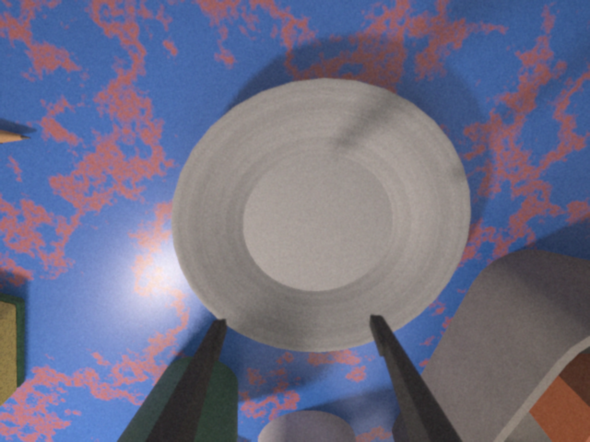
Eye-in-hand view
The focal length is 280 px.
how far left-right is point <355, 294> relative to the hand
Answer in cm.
Approximately 4.0 cm right.
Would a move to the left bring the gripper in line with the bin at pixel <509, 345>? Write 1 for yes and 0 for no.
0
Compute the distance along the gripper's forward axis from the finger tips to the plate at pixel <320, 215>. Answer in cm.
7.2 cm forward.
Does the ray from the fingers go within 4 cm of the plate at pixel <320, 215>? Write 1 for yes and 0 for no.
1
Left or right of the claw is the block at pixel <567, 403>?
Right, I think.
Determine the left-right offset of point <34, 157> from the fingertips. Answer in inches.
5.9 in left, more or less.
